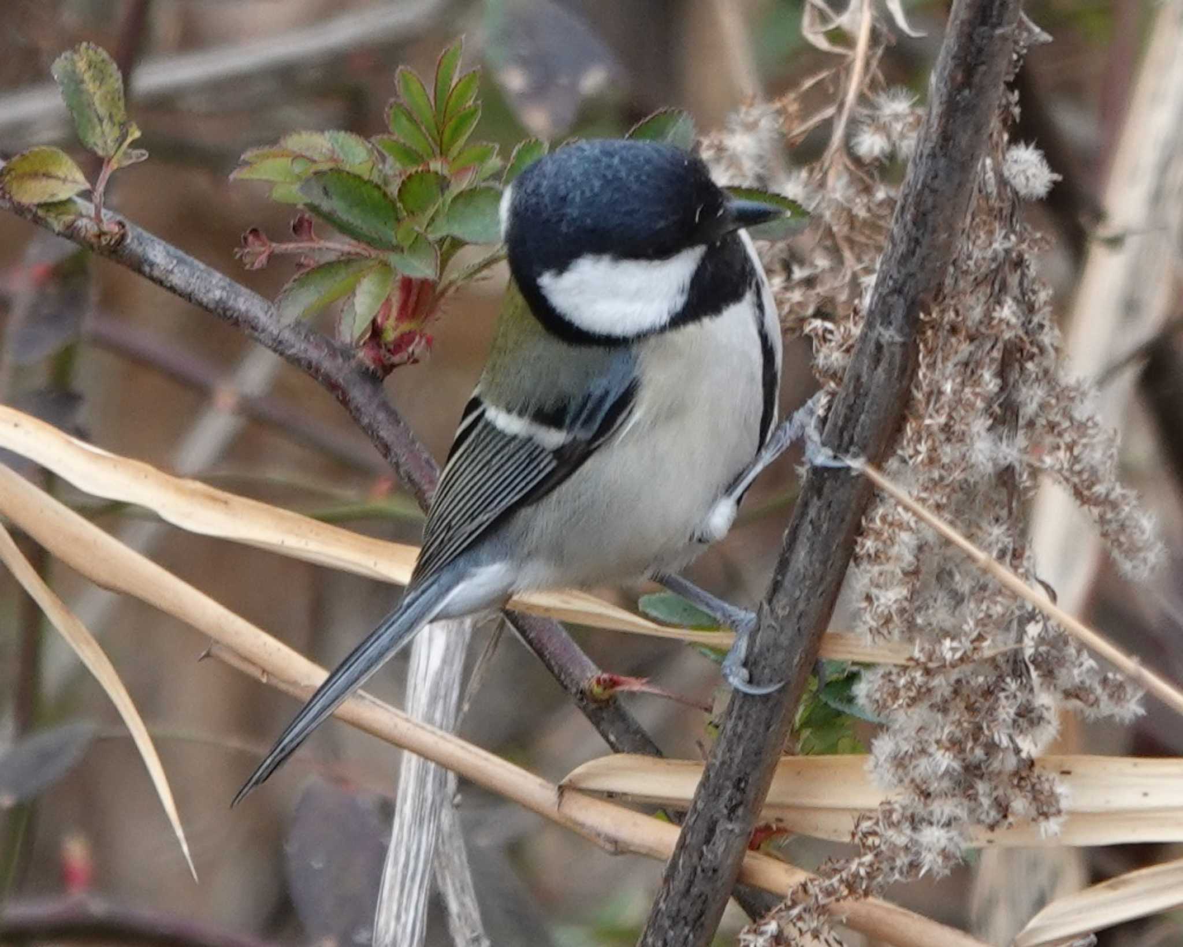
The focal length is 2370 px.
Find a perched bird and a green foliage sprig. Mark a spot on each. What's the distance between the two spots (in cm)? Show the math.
Perched bird: at (594, 396), depth ≈ 42.8 cm
Green foliage sprig: at (389, 212), depth ≈ 36.3 cm
Offset in the image plane ≈ 4.1 cm
Depth offset = 42.8 − 36.3 = 6.5 cm
Distance = √(offset in the image plane² + depth offset²) = √(4.1² + 6.5²) = 7.7 cm
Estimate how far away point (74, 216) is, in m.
0.370
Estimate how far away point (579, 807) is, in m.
0.350
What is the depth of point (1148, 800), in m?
0.325
